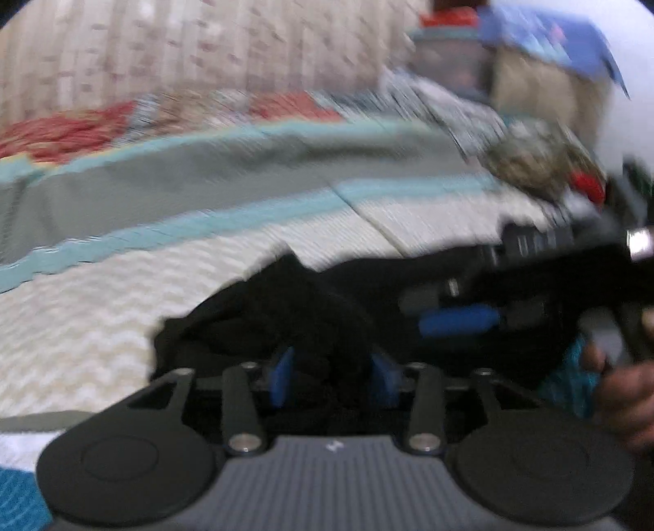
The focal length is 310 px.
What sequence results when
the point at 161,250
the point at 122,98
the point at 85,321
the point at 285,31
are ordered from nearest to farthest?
the point at 85,321
the point at 161,250
the point at 122,98
the point at 285,31

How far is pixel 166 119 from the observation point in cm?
75.7

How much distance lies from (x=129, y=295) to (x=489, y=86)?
4.047 ft

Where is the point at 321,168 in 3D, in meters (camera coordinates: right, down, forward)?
(-0.030, -0.240, 0.623)

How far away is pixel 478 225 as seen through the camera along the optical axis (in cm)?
44.5

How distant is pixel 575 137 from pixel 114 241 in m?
0.904

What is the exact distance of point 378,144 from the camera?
2.252 feet

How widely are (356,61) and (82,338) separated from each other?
1.516 meters

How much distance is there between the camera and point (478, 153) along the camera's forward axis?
2.479 ft

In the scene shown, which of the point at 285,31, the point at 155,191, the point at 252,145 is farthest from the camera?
the point at 285,31

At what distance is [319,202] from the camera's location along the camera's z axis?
1.682 ft

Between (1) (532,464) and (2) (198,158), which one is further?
(2) (198,158)

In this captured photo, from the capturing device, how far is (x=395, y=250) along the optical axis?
1.262 ft

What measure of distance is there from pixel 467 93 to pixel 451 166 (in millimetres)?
542

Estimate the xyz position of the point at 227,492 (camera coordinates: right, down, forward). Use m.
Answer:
(-0.020, 0.039, 0.043)

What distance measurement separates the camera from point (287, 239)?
412 millimetres

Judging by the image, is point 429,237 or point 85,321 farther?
point 429,237

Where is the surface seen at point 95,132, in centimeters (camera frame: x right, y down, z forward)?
(-74.9, -46.3, 63.8)

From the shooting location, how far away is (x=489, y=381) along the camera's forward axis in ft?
0.273

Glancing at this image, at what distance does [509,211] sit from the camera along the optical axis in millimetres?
503

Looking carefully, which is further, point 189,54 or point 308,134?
point 189,54

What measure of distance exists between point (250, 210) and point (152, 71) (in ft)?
3.249

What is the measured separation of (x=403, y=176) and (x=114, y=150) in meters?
0.673
